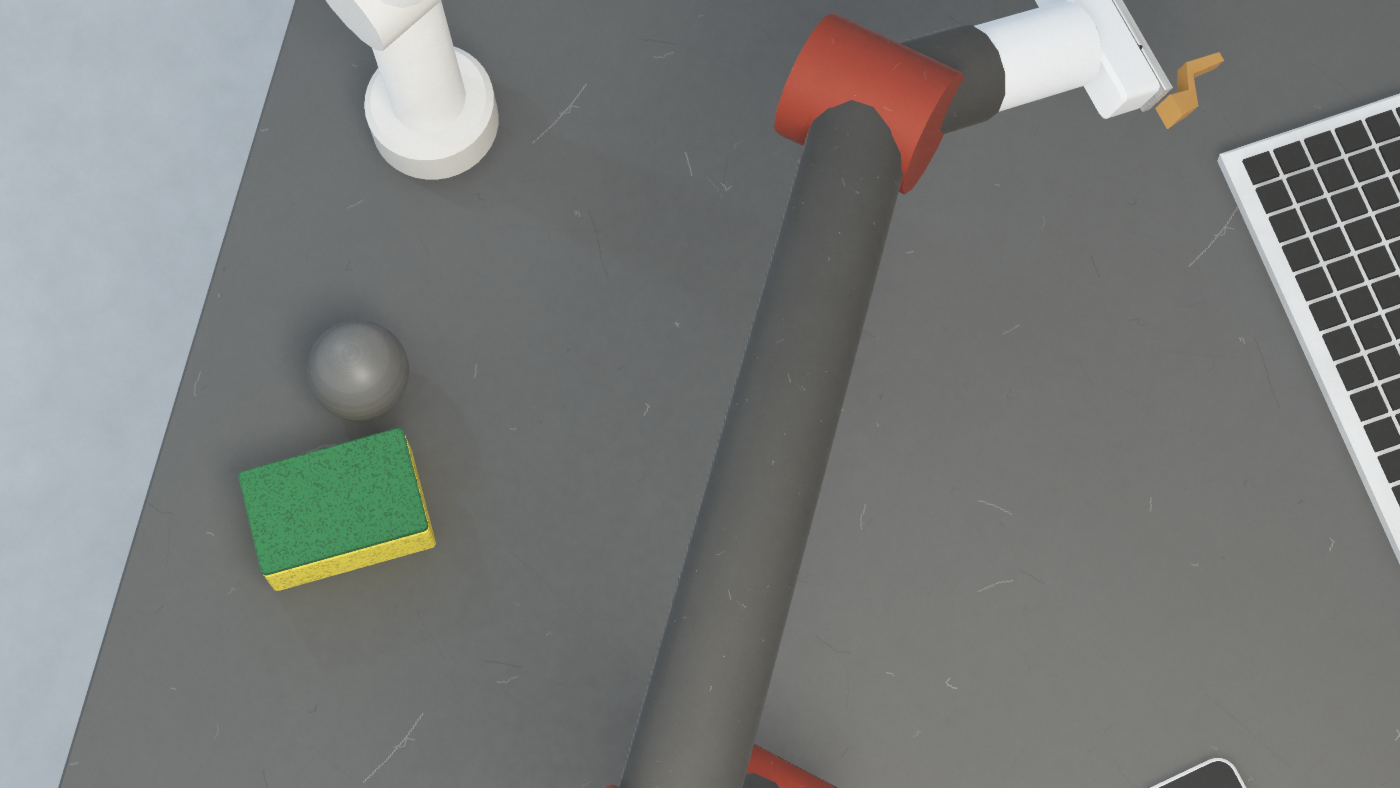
How far into the scene is the spot at pixel x=403, y=609, counting from the camera?
Options: 84 centimetres | 47 centimetres | 151 centimetres | 26 centimetres
151 centimetres
Give me the direct distance from the spot at pixel x=815, y=222 to the sponge @ x=336, y=509.
Options: 96 centimetres | 58 centimetres | 34 centimetres | 162 centimetres
34 centimetres
Quick one: the spot at pixel x=257, y=109 nearer the lens than the spot at pixel x=815, y=222?
Options: Yes | No
No
Give me the range from the camera to the sponge @ x=336, y=509.
Options: 224 centimetres | 99 centimetres | 337 centimetres | 149 centimetres
149 centimetres
how far away is the spot at pixel x=806, y=341 from the spot at pixel x=403, y=609
Options: 35 centimetres | 202 centimetres | 63 centimetres | 113 centimetres
35 centimetres
What is the depth value of the spot at pixel x=1354, y=454?
Options: 105 centimetres | 151 centimetres
151 centimetres
